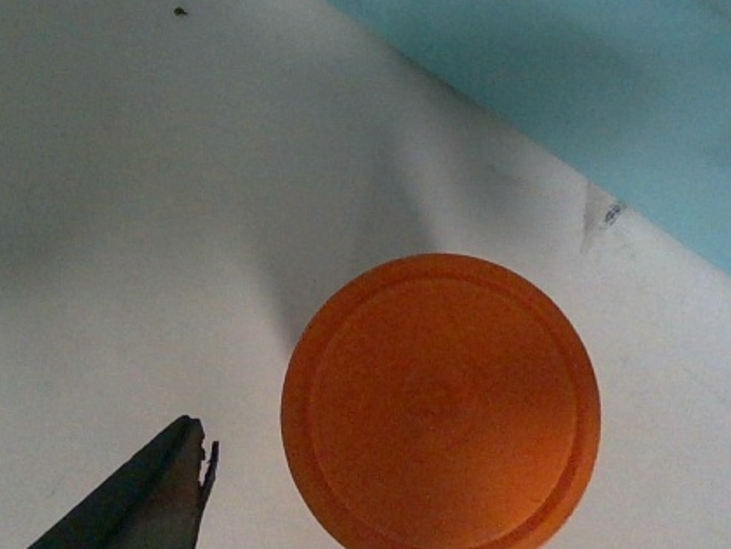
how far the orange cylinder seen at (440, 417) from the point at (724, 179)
93 millimetres
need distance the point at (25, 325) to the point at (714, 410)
181 millimetres
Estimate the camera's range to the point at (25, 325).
176 millimetres
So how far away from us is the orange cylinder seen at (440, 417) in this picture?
99 millimetres
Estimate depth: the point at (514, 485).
97 millimetres
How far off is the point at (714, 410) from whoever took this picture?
182 millimetres
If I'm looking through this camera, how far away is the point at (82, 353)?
176 millimetres
